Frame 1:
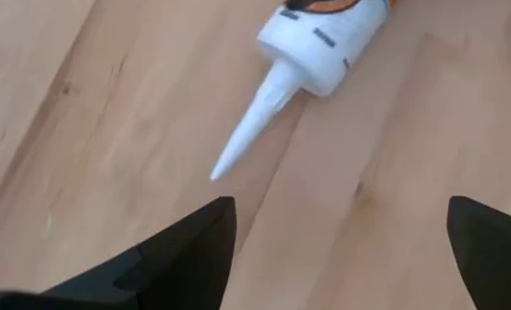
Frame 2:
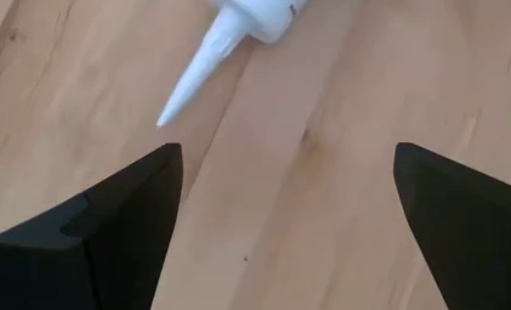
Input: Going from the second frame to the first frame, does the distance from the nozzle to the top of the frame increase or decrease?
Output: Increase.
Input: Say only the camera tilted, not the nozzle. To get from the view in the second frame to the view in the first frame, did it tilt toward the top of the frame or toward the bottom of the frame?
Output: Toward the top of the frame.
